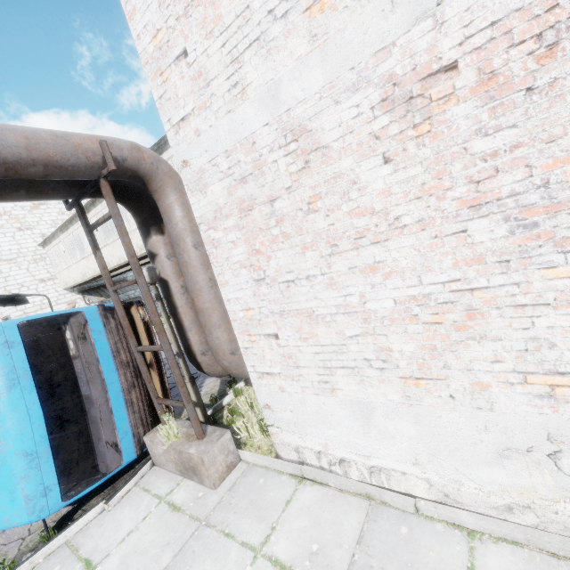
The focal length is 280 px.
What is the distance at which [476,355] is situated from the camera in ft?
8.20

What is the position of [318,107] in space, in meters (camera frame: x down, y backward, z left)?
(-1.63, -2.62, -0.31)

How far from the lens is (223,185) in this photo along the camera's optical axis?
3.49 meters

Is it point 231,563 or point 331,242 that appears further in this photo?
point 231,563

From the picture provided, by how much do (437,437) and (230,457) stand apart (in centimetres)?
313

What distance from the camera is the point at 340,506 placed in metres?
3.42

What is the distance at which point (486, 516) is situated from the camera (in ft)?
9.37

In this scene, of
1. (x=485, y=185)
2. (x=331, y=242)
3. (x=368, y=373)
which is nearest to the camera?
(x=485, y=185)

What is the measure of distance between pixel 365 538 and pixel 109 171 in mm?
5314

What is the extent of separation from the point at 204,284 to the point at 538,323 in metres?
4.30

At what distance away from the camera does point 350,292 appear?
298 cm

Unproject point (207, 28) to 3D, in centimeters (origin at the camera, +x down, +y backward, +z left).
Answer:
(-270, -301, 82)

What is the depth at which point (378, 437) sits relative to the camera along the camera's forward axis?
332cm

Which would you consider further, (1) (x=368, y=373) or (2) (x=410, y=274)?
(1) (x=368, y=373)

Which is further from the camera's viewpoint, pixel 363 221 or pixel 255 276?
pixel 255 276

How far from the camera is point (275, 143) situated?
296cm

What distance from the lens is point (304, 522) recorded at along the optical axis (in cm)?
336

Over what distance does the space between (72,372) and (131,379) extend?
110cm

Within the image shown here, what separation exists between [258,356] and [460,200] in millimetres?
3018

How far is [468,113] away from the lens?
2.06 metres

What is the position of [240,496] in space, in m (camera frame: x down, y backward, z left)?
(2.97, -4.00, 0.63)

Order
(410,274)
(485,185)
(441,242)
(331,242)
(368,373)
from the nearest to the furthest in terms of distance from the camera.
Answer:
1. (485,185)
2. (441,242)
3. (410,274)
4. (331,242)
5. (368,373)

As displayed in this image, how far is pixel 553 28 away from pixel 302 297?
2.75 m
